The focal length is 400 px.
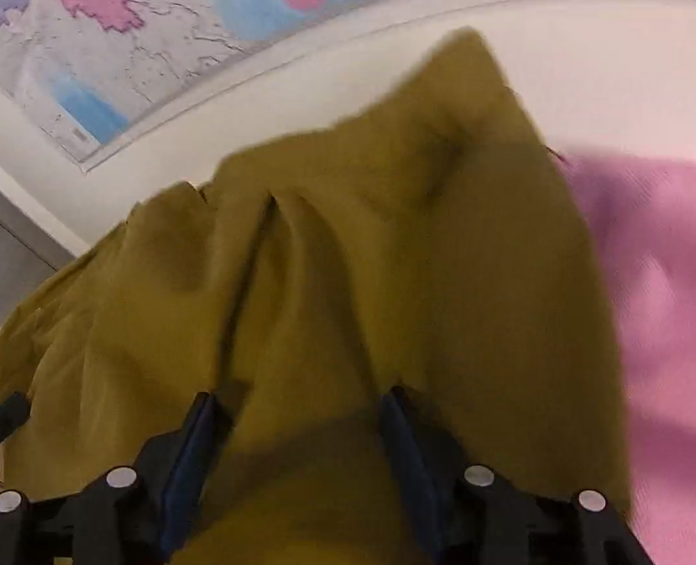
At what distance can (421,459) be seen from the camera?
3.10 inches

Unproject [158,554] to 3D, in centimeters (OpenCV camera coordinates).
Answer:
(-3.3, 4.9, 5.3)

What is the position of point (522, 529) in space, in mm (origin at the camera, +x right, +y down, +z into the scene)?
(32, 42, 56)

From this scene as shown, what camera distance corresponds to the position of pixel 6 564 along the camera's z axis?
0.109ft

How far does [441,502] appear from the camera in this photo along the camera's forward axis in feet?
0.221

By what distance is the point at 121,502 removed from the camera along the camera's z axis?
0.189ft

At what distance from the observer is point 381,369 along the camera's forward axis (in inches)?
4.55

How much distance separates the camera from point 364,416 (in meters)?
0.109

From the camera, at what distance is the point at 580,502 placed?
60mm

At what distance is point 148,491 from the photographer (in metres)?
0.065

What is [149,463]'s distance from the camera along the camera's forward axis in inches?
2.89

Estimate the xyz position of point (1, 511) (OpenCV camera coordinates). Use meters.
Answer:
(-0.064, 0.044, 0.045)
